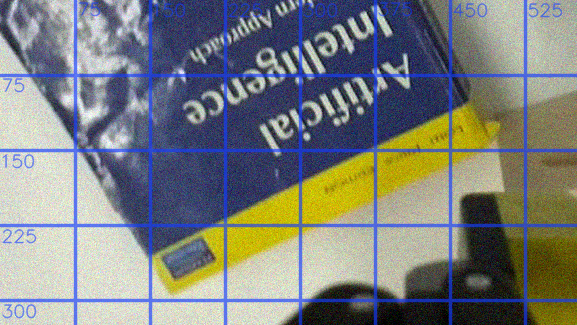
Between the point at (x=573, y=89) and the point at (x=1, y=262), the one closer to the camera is the point at (x=573, y=89).
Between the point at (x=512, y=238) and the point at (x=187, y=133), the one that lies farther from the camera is the point at (x=187, y=133).
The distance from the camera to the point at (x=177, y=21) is 389mm.
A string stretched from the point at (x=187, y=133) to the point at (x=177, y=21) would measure 55mm.
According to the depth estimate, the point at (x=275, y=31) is 380mm from the camera.
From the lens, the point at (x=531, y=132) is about 362mm away.
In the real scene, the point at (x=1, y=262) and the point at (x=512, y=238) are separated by 417mm, point to point.
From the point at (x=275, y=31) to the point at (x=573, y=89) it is 160mm.
